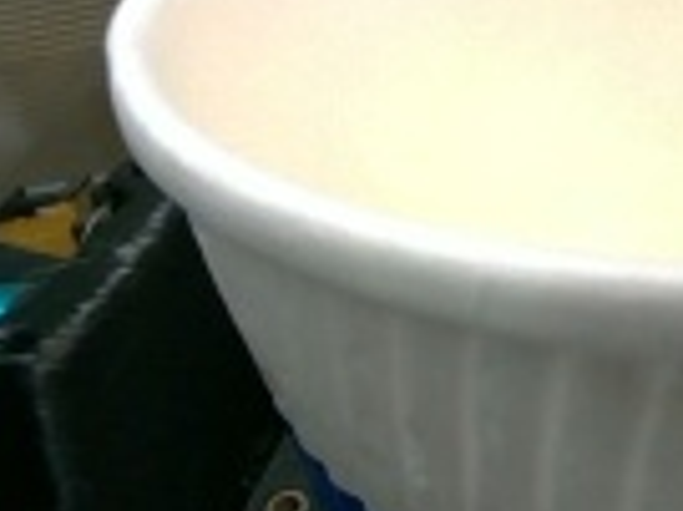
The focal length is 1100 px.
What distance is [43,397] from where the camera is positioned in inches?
2.99

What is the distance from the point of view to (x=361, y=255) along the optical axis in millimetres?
51

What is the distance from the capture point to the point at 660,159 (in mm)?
112

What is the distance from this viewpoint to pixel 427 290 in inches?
1.93

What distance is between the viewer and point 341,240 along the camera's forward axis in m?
0.052

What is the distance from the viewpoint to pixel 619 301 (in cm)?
4.4

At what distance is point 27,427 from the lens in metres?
0.077

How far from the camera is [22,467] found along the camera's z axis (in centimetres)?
7.8

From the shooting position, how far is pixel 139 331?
0.084 m
